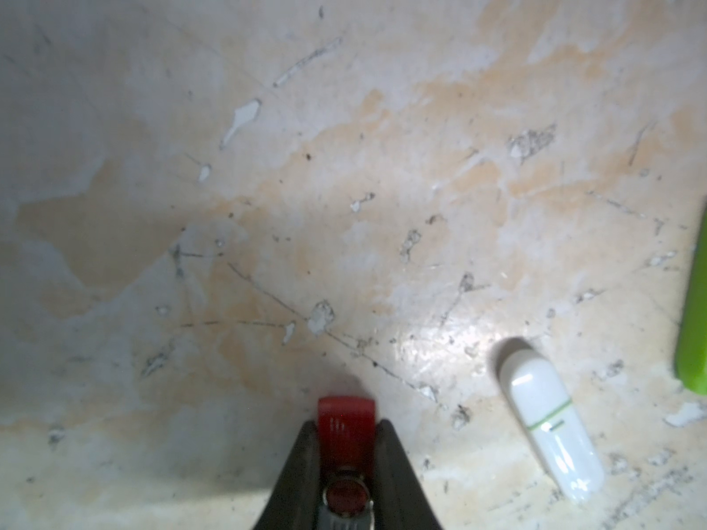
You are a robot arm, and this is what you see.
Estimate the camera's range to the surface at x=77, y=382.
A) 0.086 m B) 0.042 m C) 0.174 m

A)

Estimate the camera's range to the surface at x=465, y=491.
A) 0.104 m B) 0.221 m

A)

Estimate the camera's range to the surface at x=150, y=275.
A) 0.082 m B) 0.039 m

A)

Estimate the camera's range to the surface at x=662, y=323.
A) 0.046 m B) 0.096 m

B)

